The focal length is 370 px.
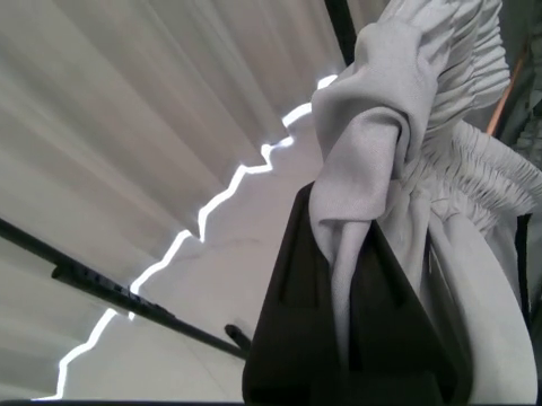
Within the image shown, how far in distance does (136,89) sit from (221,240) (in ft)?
2.099

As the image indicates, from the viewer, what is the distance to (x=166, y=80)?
1.272 m

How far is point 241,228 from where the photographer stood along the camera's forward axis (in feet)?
4.906

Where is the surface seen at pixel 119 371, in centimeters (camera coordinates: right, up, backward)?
(-55.0, -61.4, -135.9)

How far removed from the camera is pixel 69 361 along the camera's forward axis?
1.470 m

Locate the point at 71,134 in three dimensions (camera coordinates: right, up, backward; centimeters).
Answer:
(-61.1, 21.1, -116.3)

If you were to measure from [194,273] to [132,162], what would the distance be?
481 millimetres

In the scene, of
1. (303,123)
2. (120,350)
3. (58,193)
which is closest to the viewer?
(58,193)

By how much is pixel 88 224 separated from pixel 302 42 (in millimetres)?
1115

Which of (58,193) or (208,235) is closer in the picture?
(58,193)

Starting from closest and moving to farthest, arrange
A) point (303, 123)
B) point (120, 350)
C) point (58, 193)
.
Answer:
point (58, 193)
point (120, 350)
point (303, 123)

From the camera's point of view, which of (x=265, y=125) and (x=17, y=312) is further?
(x=265, y=125)

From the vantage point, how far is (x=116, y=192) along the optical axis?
1.337 metres

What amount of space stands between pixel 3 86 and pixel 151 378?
1.003 meters

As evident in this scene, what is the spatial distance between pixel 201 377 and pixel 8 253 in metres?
0.712

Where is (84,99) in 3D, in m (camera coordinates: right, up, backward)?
(-0.564, 0.314, -1.144)

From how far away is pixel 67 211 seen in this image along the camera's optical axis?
49.26 inches

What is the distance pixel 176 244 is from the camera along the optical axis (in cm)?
157.9

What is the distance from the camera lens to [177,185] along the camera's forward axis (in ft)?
4.860

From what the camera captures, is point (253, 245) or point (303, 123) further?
point (303, 123)

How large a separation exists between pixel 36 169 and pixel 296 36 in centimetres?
108.4

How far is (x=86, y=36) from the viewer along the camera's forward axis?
107.6 cm

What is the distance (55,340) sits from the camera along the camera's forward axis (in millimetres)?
1418
